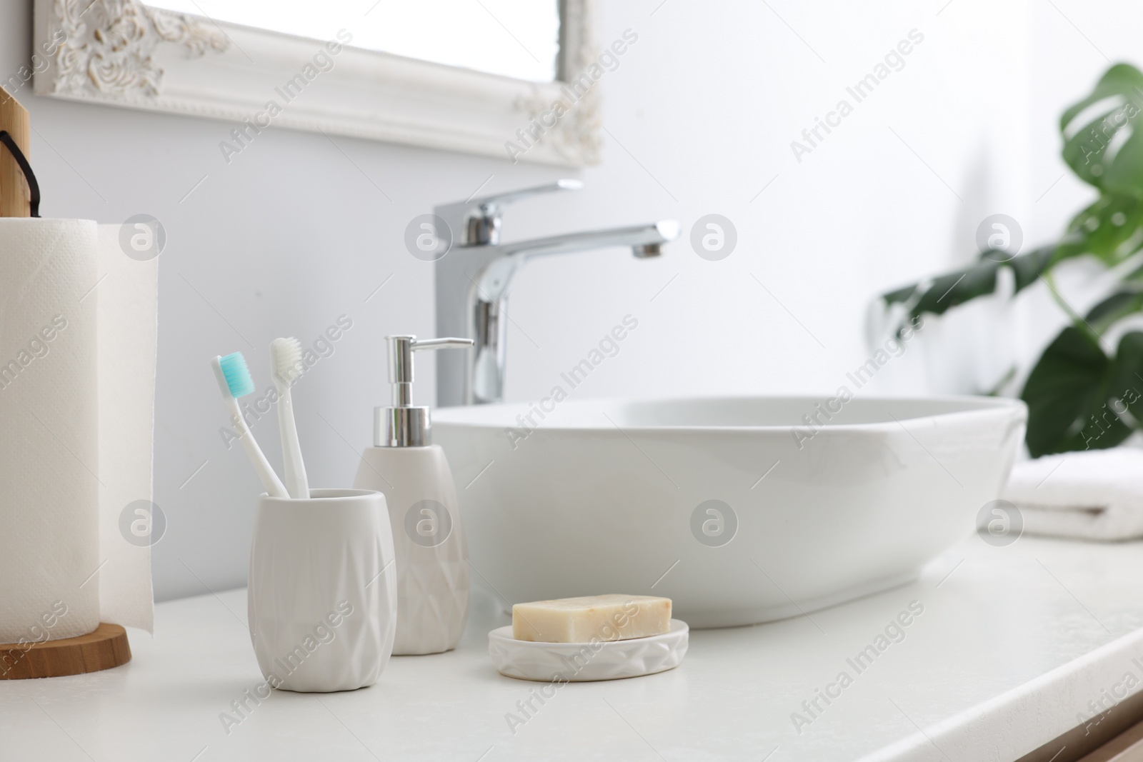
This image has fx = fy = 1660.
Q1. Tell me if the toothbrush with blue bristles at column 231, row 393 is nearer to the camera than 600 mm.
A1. no

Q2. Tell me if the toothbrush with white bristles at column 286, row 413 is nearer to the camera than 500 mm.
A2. no

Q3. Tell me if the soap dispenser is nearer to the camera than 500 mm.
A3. no

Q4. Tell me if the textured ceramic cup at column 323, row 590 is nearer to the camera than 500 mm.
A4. no

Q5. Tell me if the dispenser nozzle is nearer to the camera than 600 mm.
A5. no

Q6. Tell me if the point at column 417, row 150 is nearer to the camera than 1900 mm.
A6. yes

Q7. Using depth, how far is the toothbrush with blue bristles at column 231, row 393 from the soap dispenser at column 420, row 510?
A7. 141 mm

